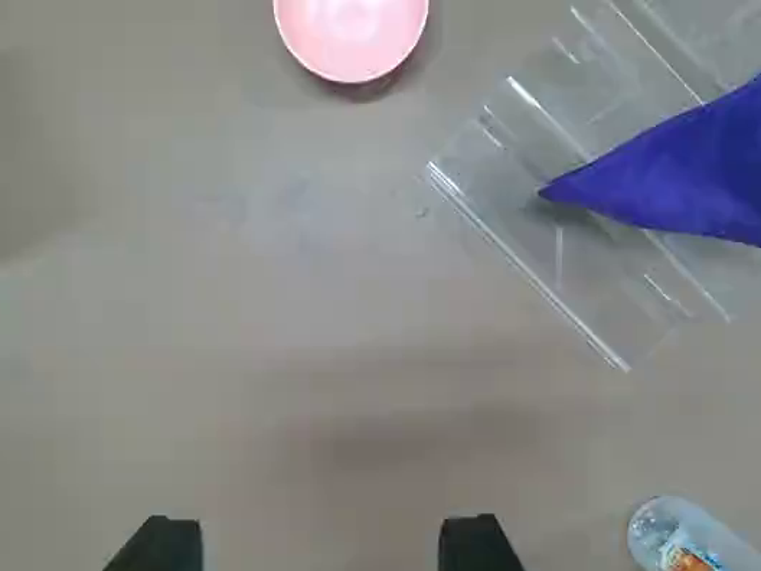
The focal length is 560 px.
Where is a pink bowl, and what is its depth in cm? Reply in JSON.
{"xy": [349, 28], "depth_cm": 51.2}
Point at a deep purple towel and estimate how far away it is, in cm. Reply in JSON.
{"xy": [701, 166], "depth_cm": 42.4}
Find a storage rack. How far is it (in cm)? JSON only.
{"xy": [557, 254], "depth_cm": 55.8}
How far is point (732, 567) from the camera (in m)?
0.477
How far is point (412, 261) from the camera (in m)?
0.563
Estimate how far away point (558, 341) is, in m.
0.574
